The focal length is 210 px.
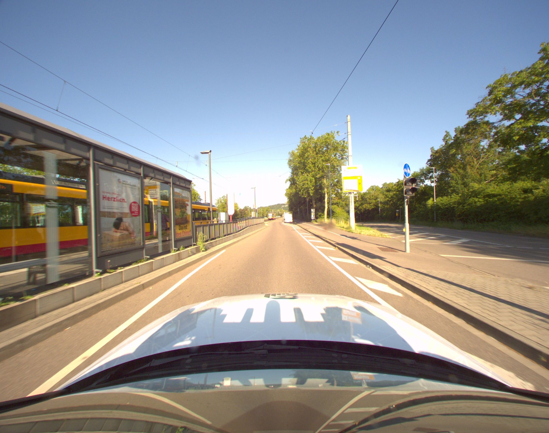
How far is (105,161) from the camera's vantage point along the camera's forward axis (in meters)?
4.35

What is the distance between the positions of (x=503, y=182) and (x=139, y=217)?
121ft

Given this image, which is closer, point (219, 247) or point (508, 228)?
point (219, 247)

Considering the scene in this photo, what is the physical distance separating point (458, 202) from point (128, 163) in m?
30.2

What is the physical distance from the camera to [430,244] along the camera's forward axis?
35.4 ft

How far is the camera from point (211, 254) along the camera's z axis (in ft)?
27.7

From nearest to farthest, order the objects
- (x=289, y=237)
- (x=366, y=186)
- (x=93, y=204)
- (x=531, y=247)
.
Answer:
(x=93, y=204) < (x=531, y=247) < (x=289, y=237) < (x=366, y=186)

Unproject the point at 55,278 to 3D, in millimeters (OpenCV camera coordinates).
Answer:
(-3867, 1082, 3564)

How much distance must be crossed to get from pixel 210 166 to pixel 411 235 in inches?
604

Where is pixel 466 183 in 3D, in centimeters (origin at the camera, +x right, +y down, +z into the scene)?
(2762, -467, 3024)

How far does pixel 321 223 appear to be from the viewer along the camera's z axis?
3780 cm

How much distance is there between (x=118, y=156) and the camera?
4696 mm

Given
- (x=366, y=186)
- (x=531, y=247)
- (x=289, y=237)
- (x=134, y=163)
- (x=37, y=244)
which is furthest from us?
(x=366, y=186)

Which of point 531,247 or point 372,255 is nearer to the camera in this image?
point 372,255

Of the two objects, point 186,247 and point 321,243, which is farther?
point 321,243

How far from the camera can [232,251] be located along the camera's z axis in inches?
366

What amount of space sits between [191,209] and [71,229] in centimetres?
625

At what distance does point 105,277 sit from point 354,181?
20487 mm

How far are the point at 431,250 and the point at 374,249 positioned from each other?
2.61 meters

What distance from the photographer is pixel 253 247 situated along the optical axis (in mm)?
10571

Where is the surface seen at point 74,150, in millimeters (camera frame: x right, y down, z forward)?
(-3686, -1155, 3722)

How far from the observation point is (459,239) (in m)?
12.7

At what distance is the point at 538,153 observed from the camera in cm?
1405
